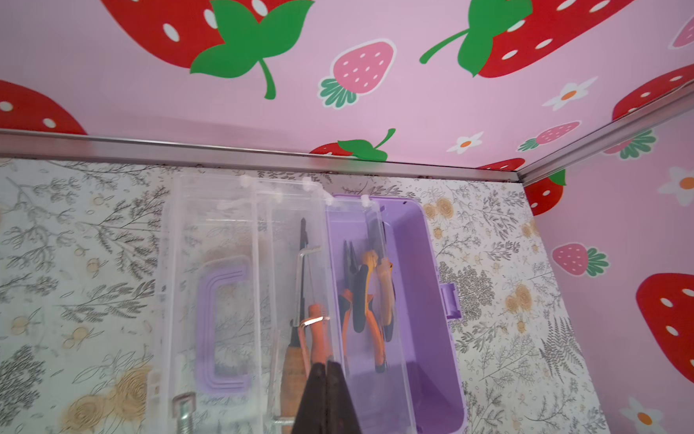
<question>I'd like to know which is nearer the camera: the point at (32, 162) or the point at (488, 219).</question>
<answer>The point at (32, 162)</answer>
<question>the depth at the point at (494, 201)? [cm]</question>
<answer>58.0 cm</answer>
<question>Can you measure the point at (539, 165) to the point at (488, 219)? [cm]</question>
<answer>22.0 cm</answer>
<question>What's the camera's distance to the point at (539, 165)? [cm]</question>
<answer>65.2 cm</answer>
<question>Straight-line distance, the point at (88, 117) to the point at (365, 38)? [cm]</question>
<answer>31.8 cm</answer>
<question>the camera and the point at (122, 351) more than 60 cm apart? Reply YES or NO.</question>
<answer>NO</answer>
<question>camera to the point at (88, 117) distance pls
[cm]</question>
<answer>28.1 cm</answer>
